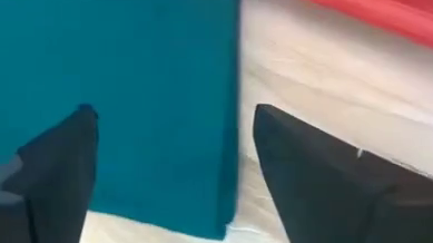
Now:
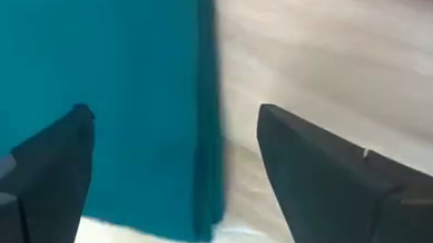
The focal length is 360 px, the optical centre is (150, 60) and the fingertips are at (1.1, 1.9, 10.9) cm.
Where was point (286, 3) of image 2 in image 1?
[301, 51]
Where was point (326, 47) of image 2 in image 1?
[330, 88]
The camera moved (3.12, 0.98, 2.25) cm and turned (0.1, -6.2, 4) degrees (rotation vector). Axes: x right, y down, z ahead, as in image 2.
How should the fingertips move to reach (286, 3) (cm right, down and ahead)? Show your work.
In image 1: (301, 51)
Lens distortion: small
Without the rotation = (301, 51) rotated by (-0.1, 6.2, -4) degrees = (348, 39)
Disparity in x = 348 - 286 = 62 px
Pixels from centre = 348 - 150 = 198 px
Depth = (focal length * move right - pixels from centre * move ahead) / disparity = (360 * 3.12 - 198 * 2.25) / 62 = (1123.2 - 445.5) / 62 = 677.7 / 62 = 10.9 cm
Right of the camera = (x - centre x) * depth / focal length = (286 - 150) * 10.9 / 360 = 4.1 cm
Down from the camera = (y - centre y) * depth / focal length = (3 - 60) * 10.9 / 360 = -1.7 cm
From the fingertips = (right, down, depth) - fingertips = (4.1, -1.7, 10.9) - (1.1, 1.9, 10.9) = (3.0, -3.6, 0.0) cm
Between the fingers? no
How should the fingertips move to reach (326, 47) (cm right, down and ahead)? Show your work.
In image 1: (330, 88)
Lens distortion: small
Without the rotation = (330, 88) rotated by (-0.1, 6.2, -4) degrees = (383, 76)
Disparity in x = 383 - 326 = 57 px
Pixels from centre = 383 - 150 = 233 px
Depth = (focal length * move right - pixels from centre * move ahead) / disparity = (360 * 3.12 - 233 * 2.25) / 57 = (1123.2 - 524.25) / 57 = 598.95 / 57 = 10.5 cm
Right of the camera = (x - centre x) * depth / focal length = (326 - 150) * 10.5 / 360 = 5.1 cm
Down from the camera = (y - centre y) * depth / focal length = (47 - 60) * 10.5 / 360 = -0.4 cm
From the fingertips = (right, down, depth) - fingertips = (5.1, -0.4, 10.5) - (1.1, 1.9, 10.9) = (4.0, -2.3, -0.4) cm
Between the fingers? no
